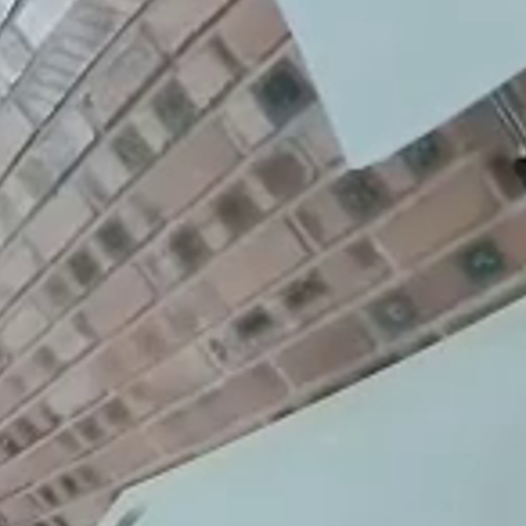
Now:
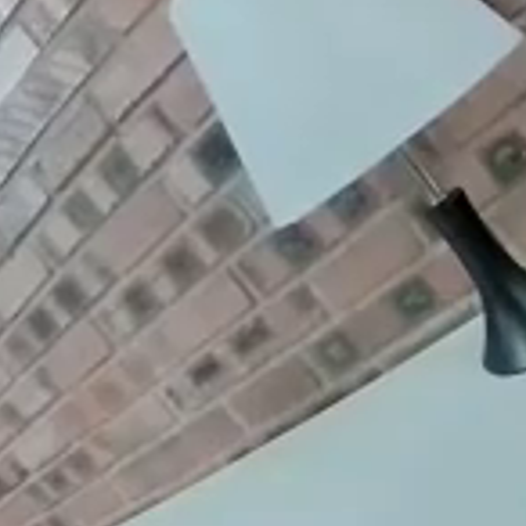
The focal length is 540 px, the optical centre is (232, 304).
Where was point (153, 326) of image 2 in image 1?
[201, 273]
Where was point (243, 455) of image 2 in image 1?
[287, 415]
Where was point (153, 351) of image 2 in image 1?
[199, 300]
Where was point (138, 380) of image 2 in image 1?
[181, 329]
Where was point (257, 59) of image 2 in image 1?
out of view
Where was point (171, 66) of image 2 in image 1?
out of view
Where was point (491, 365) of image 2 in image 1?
out of view
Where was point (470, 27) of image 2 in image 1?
out of view
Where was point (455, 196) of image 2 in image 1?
out of view
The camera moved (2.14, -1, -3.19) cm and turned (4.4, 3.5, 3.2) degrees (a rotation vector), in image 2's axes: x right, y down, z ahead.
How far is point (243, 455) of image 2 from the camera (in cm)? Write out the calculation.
Match in image 1: (287, 415)
Lens distortion: small
Without the rotation = (287, 415) rotated by (-4.4, -3.5, -3.2) degrees = (262, 456)
Parallax in x = 262 − 243 = 19 px
Pixels from centre = 262 − 232 = 30 px
Depth = (focal length × move right − pixels from centre × move ahead) / parallax = (540 × 2.14 − 30 × (-3.19)) / 19 = (1155.6 − (-95.7)) / 19 = 1251.3 / 19 = 65.9 cm
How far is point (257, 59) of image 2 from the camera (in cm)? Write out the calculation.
Match in image 1: out of view, so can't triangulate
Depth ≈ 31.8 cm
